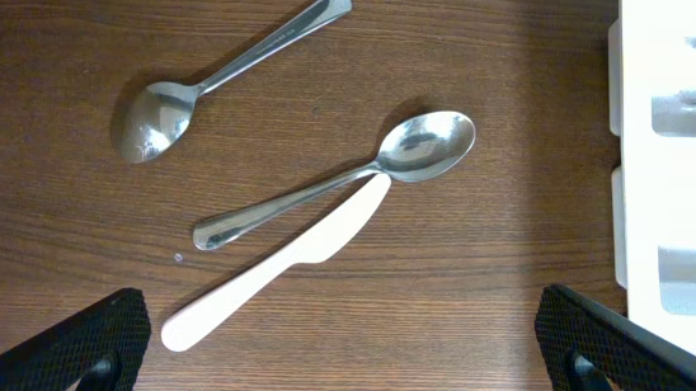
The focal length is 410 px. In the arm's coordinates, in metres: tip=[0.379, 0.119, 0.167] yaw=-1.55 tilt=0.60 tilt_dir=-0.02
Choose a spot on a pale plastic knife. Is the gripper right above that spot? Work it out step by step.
Pale plastic knife: pixel (311, 249)
Where the gripper would land: (336, 252)
Offset right in the image ≈ -0.016 m
Offset up in the image ≈ 0.001 m
Image right, in the arm's axes = (cos(yaw), sin(yaw)) = (cos(-1.55), sin(-1.55)) = (0.021, -1.000)
Image up, in the arm's axes = (-sin(yaw), cos(yaw)) = (1.000, 0.021)
Move = offset right × image right + offset up × image up = -0.016 × (0.021, -1.000) + 0.001 × (1.000, 0.021) = (0.001, 0.016) m
Target = tip + move = (0.379, 0.119) + (0.001, 0.016) = (0.380, 0.135) m
Length of the move = √(0.001² + 0.016²) = 0.016 m
Lined up (within 0.02 m)? 0.016 < 0.02, so yes
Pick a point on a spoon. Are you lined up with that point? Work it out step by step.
Spoon: pixel (429, 141)
Where the gripper would land: (336, 252)
Offset right in the image ≈ 0.063 m
Offset up in the image ≈ 0.075 m
Image right, in the arm's axes = (cos(yaw), sin(yaw)) = (cos(-1.55), sin(-1.55)) = (0.021, -1.000)
Image up, in the arm's axes = (-sin(yaw), cos(yaw)) = (1.000, 0.021)
Move = offset right × image right + offset up × image up = 0.063 × (0.021, -1.000) + 0.075 × (1.000, 0.021) = (0.076, -0.061) m
Target = tip + move = (0.379, 0.119) + (0.076, -0.061) = (0.455, 0.058) m
Length of the move = √(0.076² + (-0.061)²) = 0.097 m
Lined up (within 0.02 m)? 0.097 ≥ 0.02, so no
